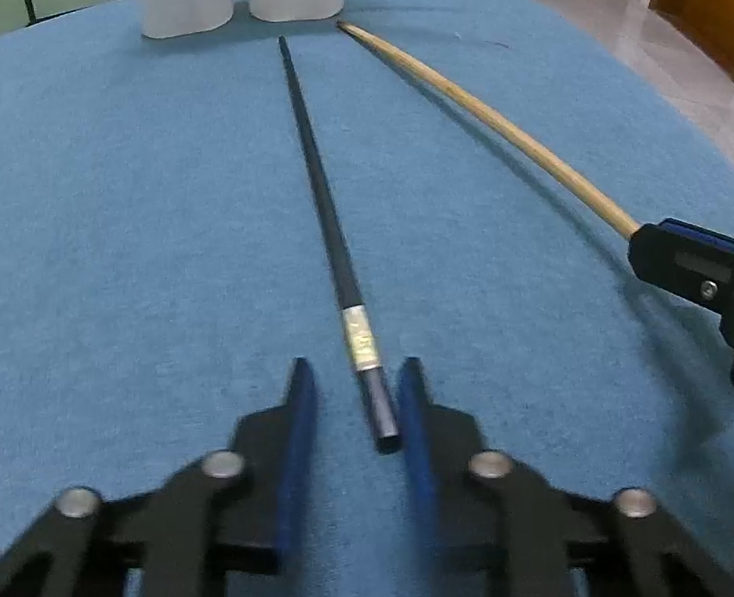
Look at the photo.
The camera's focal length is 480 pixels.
[INFO] distance camera to point 692,207 (centimeters): 18
[INFO] sensor-to-point 609,510 distance (centimeters): 7
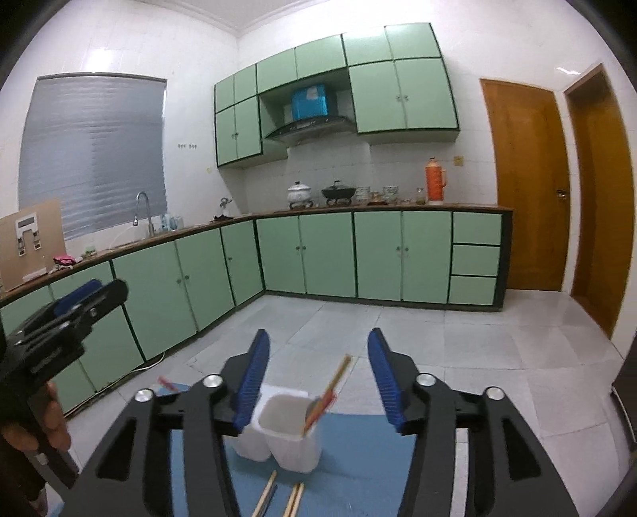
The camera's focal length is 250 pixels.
[INFO] distance camera to point 455,368 (centimeters): 108
[INFO] sensor-to-point 126,383 distance (centimeters): 105
